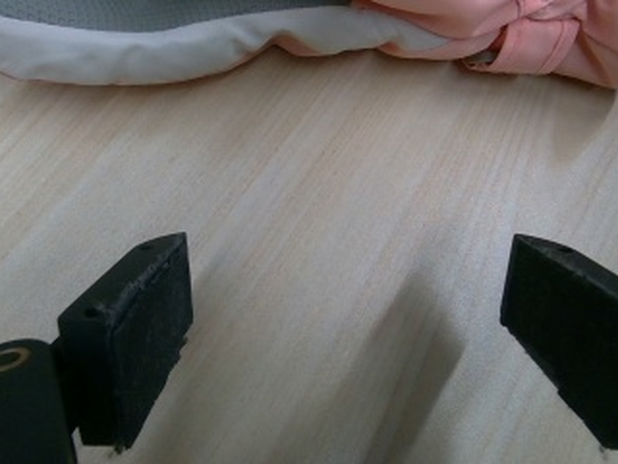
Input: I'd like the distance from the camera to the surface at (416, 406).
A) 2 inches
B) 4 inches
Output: B
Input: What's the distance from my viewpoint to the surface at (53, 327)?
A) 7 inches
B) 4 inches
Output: B
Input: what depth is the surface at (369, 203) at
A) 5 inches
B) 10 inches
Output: A
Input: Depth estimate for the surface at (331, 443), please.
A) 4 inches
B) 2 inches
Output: A
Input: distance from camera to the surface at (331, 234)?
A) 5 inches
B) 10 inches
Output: A
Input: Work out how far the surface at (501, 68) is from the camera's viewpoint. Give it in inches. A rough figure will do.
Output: 5 inches.
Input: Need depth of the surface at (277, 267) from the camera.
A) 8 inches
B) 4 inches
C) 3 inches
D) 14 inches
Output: B
